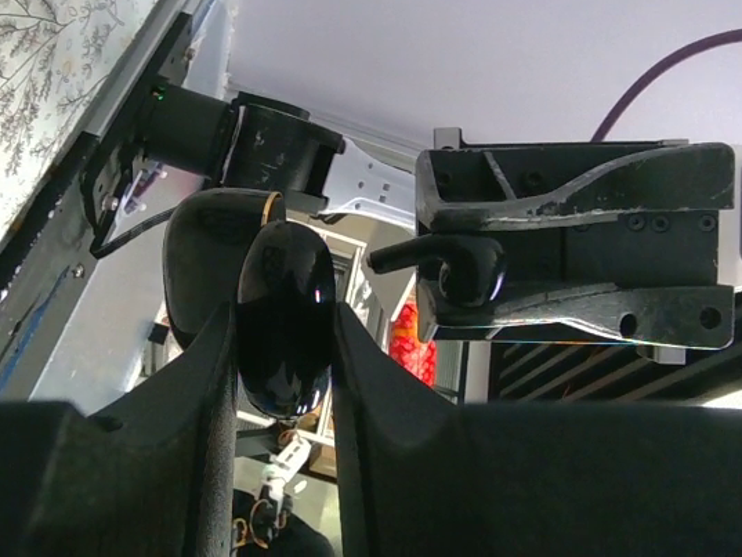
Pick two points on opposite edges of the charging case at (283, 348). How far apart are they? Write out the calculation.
Actual size ≈ 4.6 cm
Endpoints: (281, 419), (288, 222)
Apparent size = √((288 − 281)² + (419 − 222)²) = 197 px
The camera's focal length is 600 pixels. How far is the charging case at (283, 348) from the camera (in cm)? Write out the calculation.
Distance from the camera = focal length × actual size / apparent size = 600 × 4.6 / 197 = 14.0 cm
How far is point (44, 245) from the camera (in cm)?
36.4
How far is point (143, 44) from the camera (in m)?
0.435
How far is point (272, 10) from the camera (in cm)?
74.1
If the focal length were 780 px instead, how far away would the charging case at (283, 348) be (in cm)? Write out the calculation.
Distance from the camera = focal length × actual size / apparent size = 780 × 4.6 / 197 = 18.2 cm
